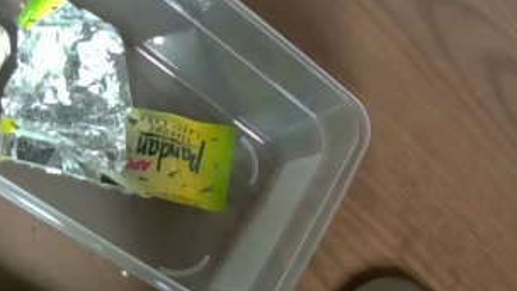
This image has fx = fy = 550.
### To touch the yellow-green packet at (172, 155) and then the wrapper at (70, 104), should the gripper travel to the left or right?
left

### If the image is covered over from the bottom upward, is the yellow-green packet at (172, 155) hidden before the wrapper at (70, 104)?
yes

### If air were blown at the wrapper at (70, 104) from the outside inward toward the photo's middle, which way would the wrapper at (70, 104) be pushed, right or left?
right

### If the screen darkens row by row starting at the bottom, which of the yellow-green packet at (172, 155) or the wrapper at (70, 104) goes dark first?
the yellow-green packet

